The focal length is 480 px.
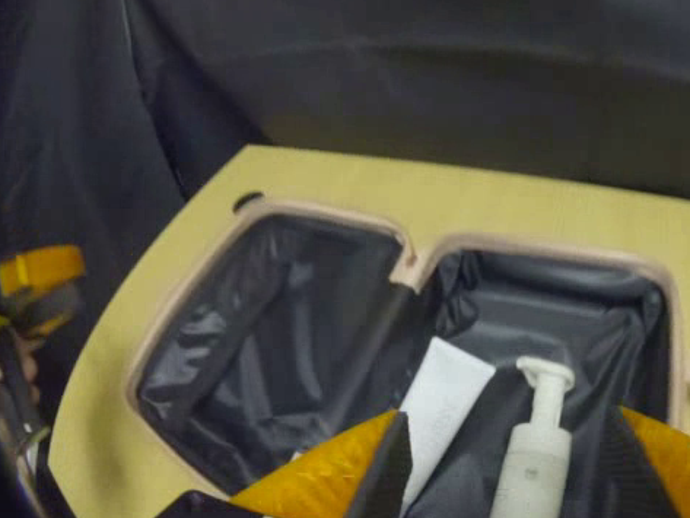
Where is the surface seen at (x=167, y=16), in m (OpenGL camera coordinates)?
(-0.256, 0.336, -0.511)

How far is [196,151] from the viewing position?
704mm

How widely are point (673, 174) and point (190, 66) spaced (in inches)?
26.82

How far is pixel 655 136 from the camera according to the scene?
50.2 centimetres

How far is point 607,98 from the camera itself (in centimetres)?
49.1

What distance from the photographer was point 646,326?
0.33m

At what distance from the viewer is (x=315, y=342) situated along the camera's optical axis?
40.7cm

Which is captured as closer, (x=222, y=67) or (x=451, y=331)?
(x=451, y=331)

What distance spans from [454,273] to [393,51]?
343mm

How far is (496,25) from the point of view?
477 millimetres

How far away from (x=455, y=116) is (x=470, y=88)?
51mm

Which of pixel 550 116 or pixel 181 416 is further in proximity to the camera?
pixel 550 116

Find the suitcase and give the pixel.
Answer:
(273, 352)

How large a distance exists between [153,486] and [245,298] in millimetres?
226

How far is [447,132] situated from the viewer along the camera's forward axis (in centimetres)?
61.8

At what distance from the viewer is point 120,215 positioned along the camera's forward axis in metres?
0.72

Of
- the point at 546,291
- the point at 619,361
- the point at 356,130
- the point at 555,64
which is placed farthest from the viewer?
the point at 356,130

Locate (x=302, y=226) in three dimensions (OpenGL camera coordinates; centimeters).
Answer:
(-4.5, 3.8, -49.6)
